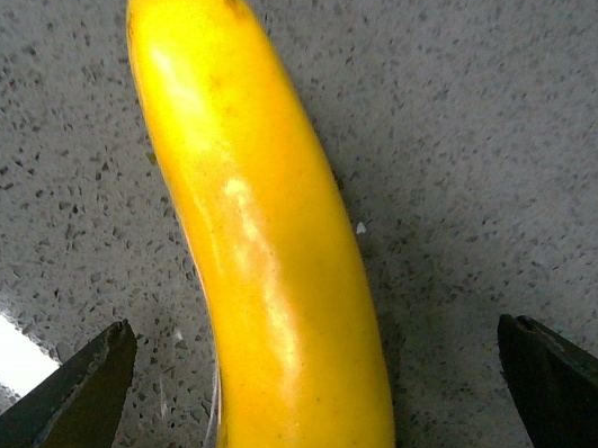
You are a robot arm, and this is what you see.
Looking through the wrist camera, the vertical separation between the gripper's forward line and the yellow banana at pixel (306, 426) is 0.4 centimetres down.
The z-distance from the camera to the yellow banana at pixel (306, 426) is 8.3 centimetres.
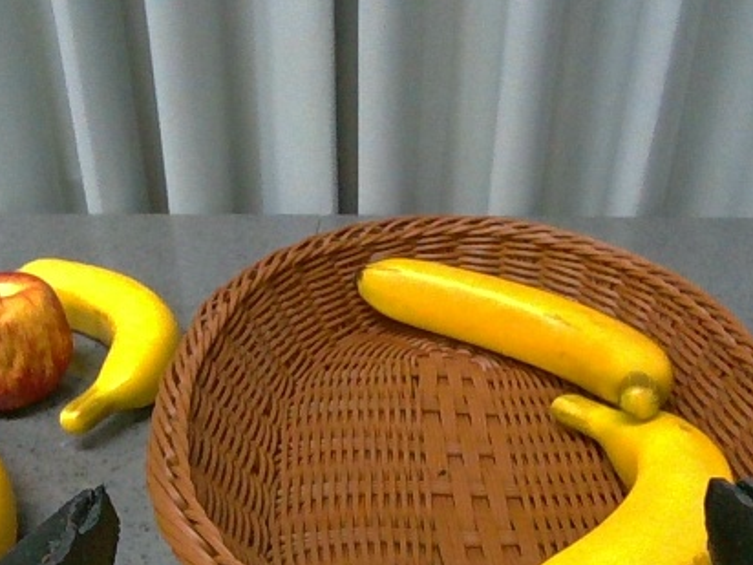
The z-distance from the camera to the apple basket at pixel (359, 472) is 32.8 centimetres.
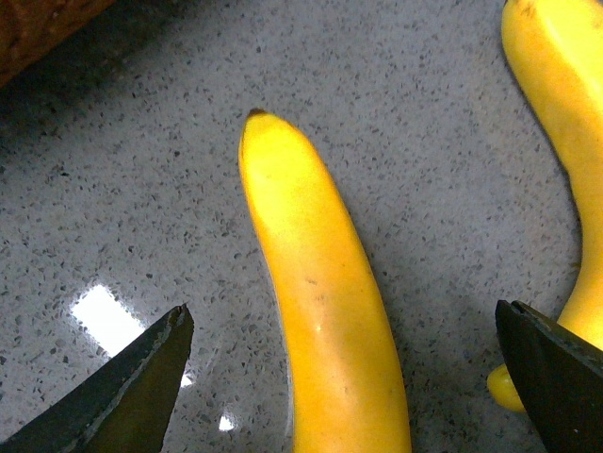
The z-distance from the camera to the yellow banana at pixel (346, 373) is 11.0 centimetres.
